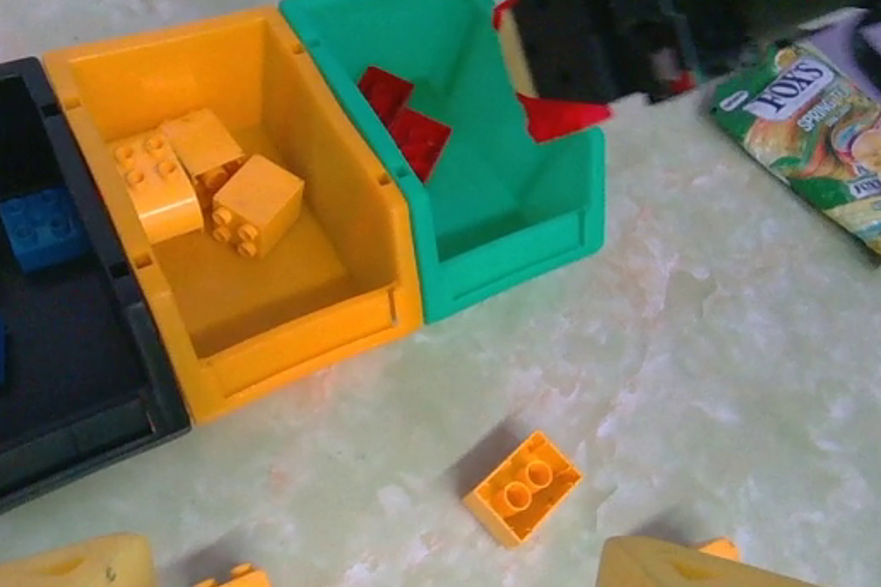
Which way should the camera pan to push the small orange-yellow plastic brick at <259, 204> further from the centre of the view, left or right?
right
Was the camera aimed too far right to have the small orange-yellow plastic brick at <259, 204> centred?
yes
